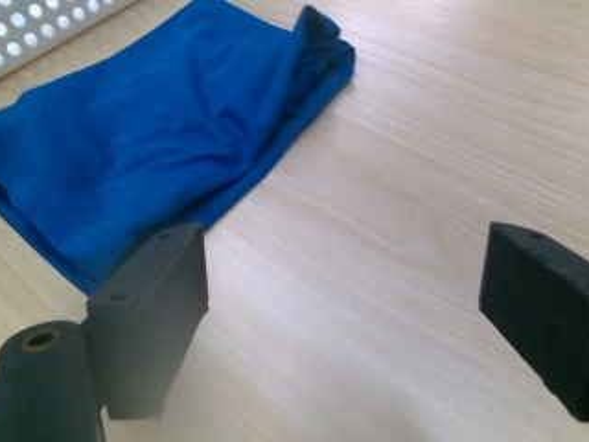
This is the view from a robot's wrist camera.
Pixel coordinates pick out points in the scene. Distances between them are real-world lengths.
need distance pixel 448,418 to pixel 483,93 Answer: approx. 196mm
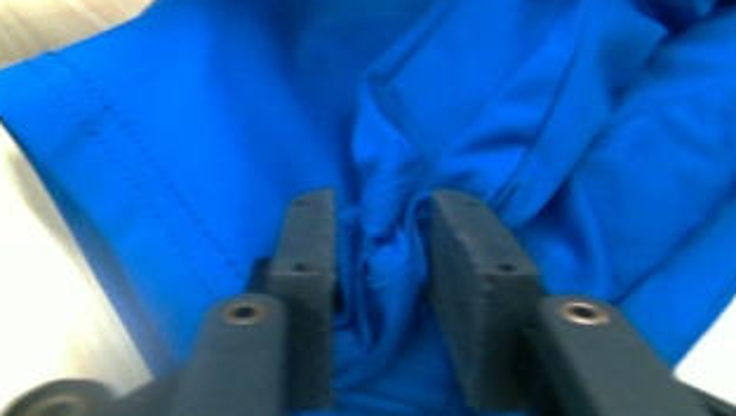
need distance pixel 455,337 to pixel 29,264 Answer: approx. 114mm
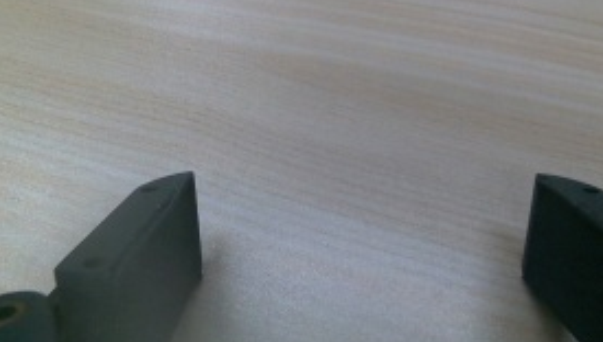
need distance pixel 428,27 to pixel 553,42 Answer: approx. 36mm
